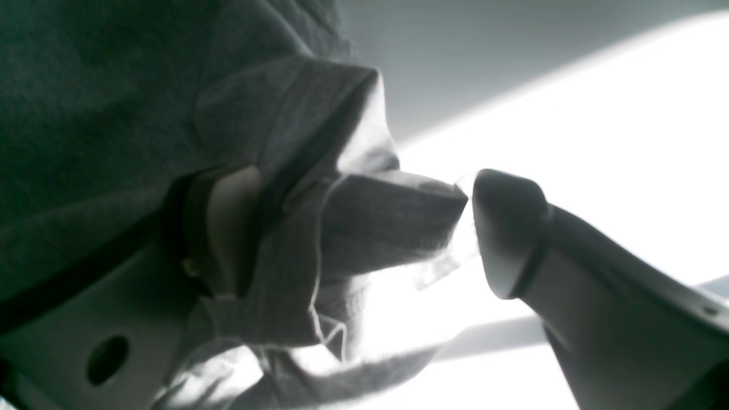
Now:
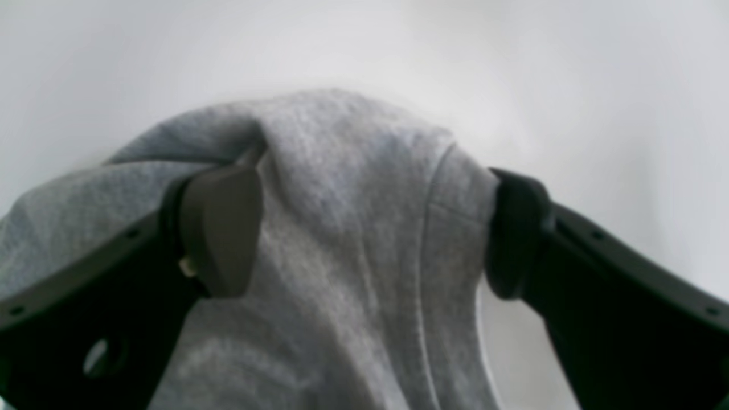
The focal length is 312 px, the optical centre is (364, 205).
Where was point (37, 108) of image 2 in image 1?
out of view
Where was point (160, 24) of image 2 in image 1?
out of view
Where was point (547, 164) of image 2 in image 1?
out of view
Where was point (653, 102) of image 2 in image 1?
out of view
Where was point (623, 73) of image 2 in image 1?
out of view
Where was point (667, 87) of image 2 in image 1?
out of view
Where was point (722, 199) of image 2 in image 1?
out of view
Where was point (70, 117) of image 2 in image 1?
out of view
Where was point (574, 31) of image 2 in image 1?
out of view
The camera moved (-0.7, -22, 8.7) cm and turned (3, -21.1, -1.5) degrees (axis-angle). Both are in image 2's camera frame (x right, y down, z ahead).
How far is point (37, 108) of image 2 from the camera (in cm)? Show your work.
Same point in image 1: out of view, so can't triangulate
Estimated depth: about 19.3 cm
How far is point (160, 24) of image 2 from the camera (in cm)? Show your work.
Same point in image 1: out of view, so can't triangulate
Estimated depth: about 18.7 cm
